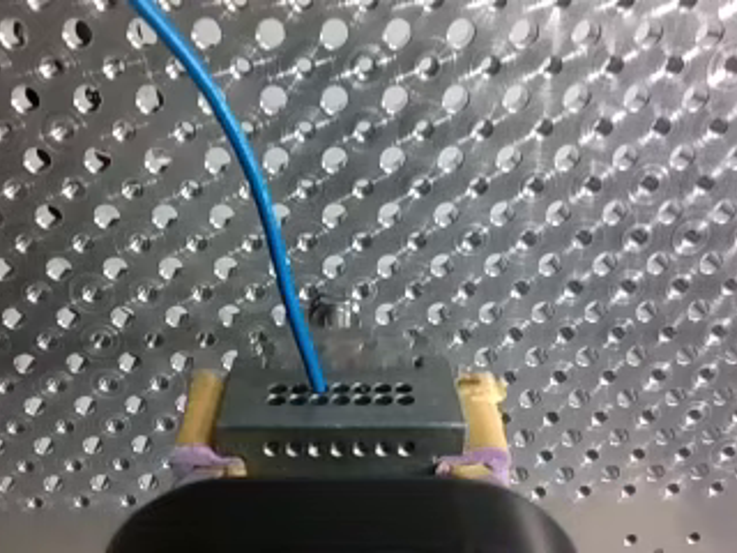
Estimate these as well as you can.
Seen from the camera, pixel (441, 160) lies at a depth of 25.0 cm.
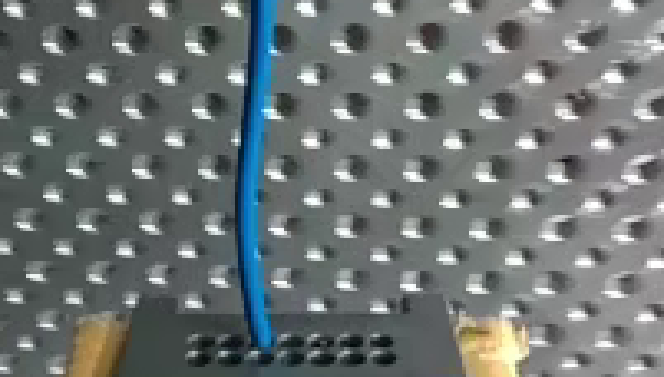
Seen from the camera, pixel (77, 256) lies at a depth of 31.0 cm.
